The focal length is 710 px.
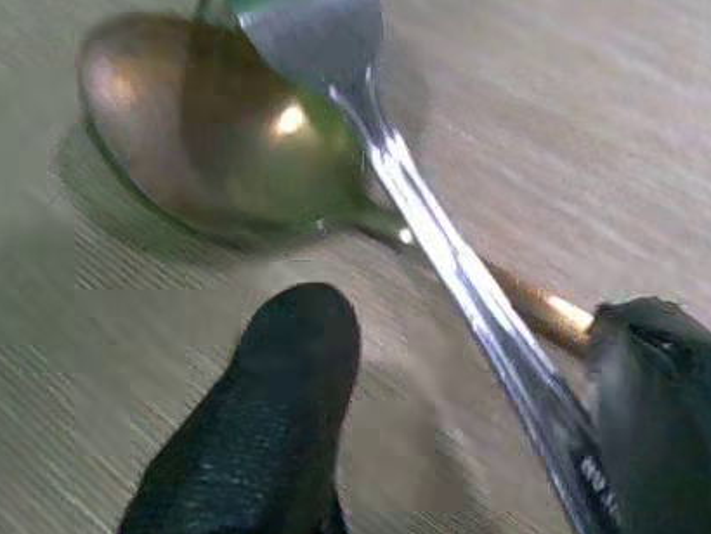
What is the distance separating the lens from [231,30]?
143mm

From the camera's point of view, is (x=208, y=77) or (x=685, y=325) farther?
(x=208, y=77)

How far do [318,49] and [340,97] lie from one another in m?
0.01

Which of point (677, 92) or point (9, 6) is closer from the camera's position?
point (677, 92)

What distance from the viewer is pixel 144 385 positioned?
12.9 centimetres

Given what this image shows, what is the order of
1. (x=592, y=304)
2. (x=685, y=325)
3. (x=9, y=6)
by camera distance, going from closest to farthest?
(x=685, y=325) < (x=592, y=304) < (x=9, y=6)

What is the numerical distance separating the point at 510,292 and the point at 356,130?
0.141ft

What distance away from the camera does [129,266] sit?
0.14 m

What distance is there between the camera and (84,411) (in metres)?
0.13

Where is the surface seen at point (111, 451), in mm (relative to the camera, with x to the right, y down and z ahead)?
(-41, 32, 124)

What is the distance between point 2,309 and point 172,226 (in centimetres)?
3.6

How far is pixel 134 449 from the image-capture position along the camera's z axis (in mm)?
123

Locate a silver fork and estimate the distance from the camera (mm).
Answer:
(371, 122), 138 mm

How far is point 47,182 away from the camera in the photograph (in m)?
0.15

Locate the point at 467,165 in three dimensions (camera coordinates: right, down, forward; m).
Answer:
(0.023, -0.020, 0.141)

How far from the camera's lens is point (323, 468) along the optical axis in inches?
2.98

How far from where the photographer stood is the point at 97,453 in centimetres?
12.4

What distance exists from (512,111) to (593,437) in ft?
0.23

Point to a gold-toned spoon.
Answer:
(200, 122)
